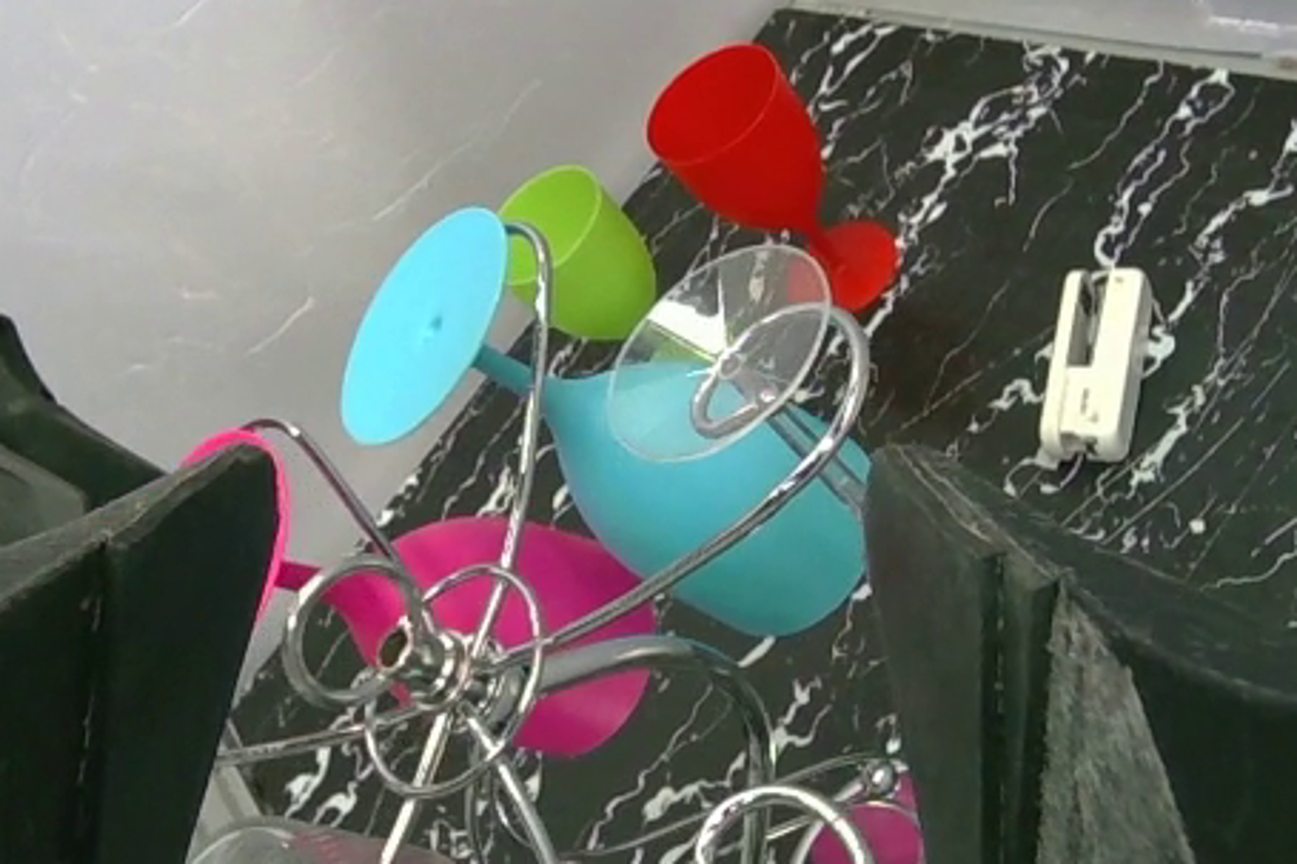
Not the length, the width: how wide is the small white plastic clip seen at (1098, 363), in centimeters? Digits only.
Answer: 4.2
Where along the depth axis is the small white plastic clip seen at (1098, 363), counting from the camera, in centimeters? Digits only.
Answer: 54.8
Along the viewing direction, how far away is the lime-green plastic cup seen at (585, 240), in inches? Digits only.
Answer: 24.0
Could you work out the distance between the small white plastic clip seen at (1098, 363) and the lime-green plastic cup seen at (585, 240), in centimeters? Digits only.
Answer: 26.9
